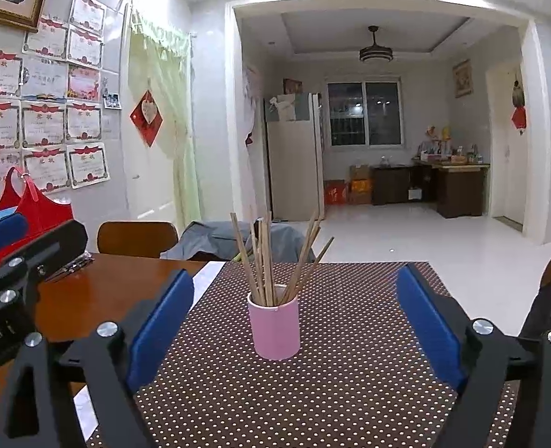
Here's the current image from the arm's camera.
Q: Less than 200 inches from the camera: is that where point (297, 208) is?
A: Yes
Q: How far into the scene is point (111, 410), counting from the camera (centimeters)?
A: 5.1
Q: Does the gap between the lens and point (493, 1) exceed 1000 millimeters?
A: Yes
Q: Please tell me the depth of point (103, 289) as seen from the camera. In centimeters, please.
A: 69.8
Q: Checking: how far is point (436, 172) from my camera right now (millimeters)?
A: 3820
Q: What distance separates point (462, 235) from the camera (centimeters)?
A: 278.5
